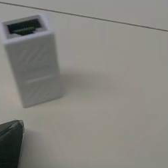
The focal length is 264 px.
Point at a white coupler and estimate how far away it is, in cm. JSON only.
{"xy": [31, 61], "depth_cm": 9.5}
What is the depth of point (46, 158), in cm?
9.8
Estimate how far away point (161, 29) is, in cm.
14.6
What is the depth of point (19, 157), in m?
0.098
